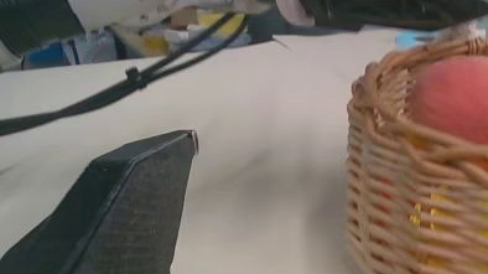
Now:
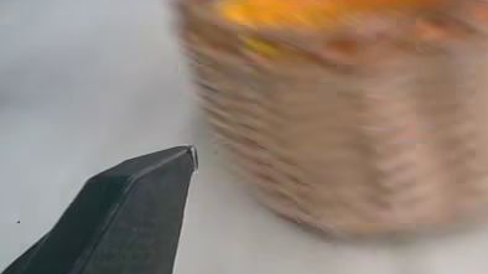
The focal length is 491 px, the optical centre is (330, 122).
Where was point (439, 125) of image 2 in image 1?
out of view
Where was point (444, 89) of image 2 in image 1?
out of view
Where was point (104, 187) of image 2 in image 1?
on the gripper
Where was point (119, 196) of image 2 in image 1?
on the gripper
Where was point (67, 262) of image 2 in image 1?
on the gripper
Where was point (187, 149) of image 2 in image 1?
on the gripper
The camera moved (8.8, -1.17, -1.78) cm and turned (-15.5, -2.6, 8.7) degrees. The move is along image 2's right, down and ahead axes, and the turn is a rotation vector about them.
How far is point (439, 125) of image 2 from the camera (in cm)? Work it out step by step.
In image 1: out of view, so can't triangulate
Estimated depth ≈ 18.0 cm
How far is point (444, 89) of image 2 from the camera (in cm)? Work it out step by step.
In image 1: out of view, so can't triangulate
Estimated depth ≈ 17.1 cm
